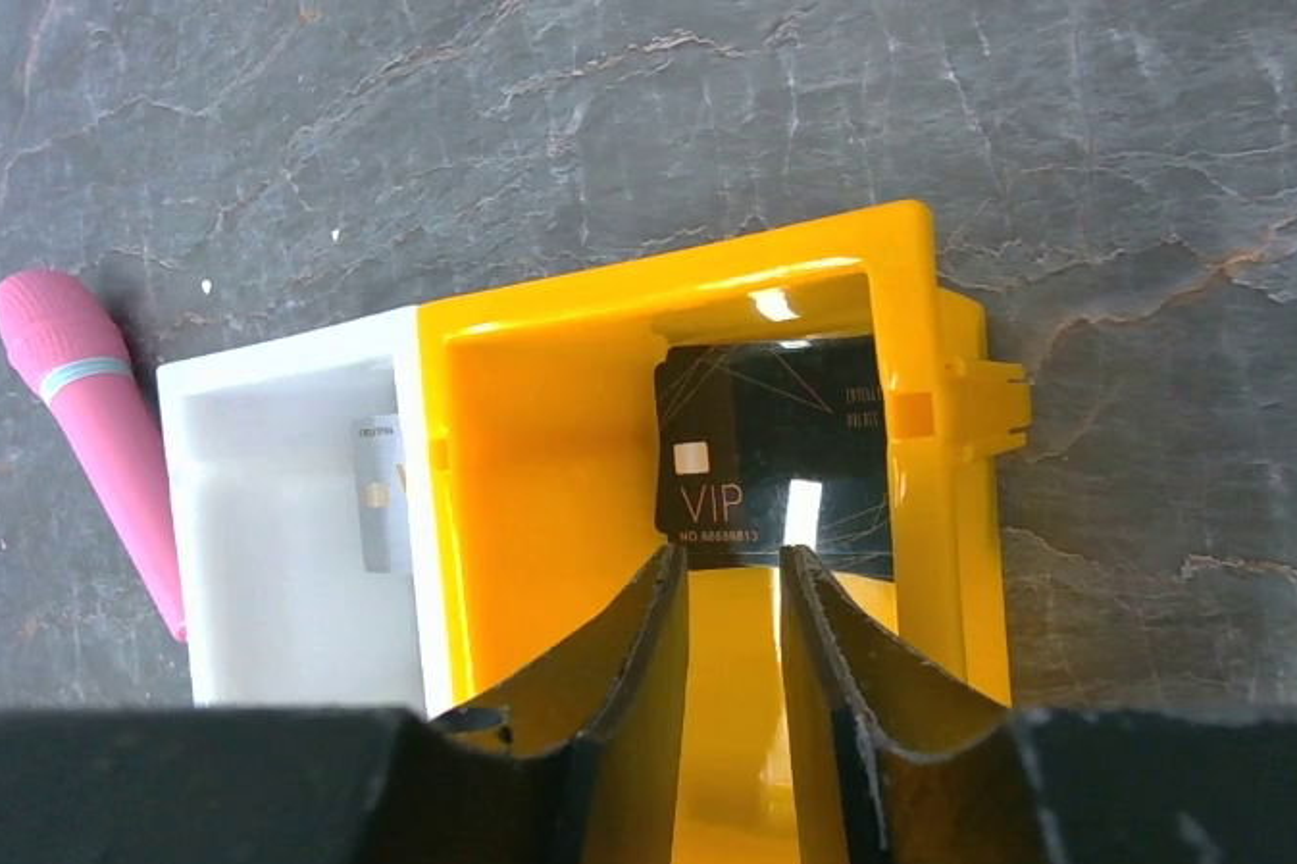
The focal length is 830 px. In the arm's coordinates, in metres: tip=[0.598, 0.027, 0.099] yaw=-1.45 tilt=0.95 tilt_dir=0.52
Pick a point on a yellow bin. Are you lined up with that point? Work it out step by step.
Yellow bin: pixel (543, 351)
Going straight down, the gripper lands at: (867, 524)
Error right in the picture ≈ -0.064 m
Error up in the picture ≈ 0.042 m
Picture right, in the arm's axes = (cos(yaw), sin(yaw)) = (cos(-1.45), sin(-1.45)) = (0.121, -0.993)
Picture up, in the arm's axes = (-sin(yaw), cos(yaw)) = (0.993, 0.121)
Move = error right × picture right + error up × picture up = -0.064 × (0.121, -0.993) + 0.042 × (0.993, 0.121) = (0.034, 0.069) m
New position = tip + move = (0.598, 0.027) + (0.034, 0.069) = (0.632, 0.096) m
Length of the move = √(0.034² + 0.069²) = 0.077 m
Lined up (within 0.02 m)? 0.077 ≥ 0.02, so no
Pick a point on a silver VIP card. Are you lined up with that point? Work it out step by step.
Silver VIP card: pixel (380, 447)
Going straight down, the gripper lands at: (867, 524)
Error right in the picture ≈ -0.169 m
Error up in the picture ≈ 0.019 m
Picture right, in the arm's axes = (cos(yaw), sin(yaw)) = (cos(-1.45), sin(-1.45)) = (0.121, -0.993)
Picture up, in the arm's axes = (-sin(yaw), cos(yaw)) = (0.993, 0.121)
Move = error right × picture right + error up × picture up = -0.169 × (0.121, -0.993) + 0.019 × (0.993, 0.121) = (-0.002, 0.170) m
New position = tip + move = (0.598, 0.027) + (-0.002, 0.170) = (0.596, 0.197) m
Length of the move = √((-0.002)² + 0.170²) = 0.170 m
Lined up (within 0.02 m)? 0.170 ≥ 0.02, so no
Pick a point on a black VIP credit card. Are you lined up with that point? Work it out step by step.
Black VIP credit card: pixel (764, 405)
Going straight down, the gripper lands at: (867, 524)
Error right in the picture ≈ -0.028 m
Error up in the picture ≈ 0.031 m
Picture right, in the arm's axes = (cos(yaw), sin(yaw)) = (cos(-1.45), sin(-1.45)) = (0.121, -0.993)
Picture up, in the arm's axes = (-sin(yaw), cos(yaw)) = (0.993, 0.121)
Move = error right × picture right + error up × picture up = -0.028 × (0.121, -0.993) + 0.031 × (0.993, 0.121) = (0.027, 0.032) m
New position = tip + move = (0.598, 0.027) + (0.027, 0.032) = (0.625, 0.059) m
Length of the move = √(0.027² + 0.032²) = 0.042 m
Lined up (within 0.02 m)? 0.042 ≥ 0.02, so no
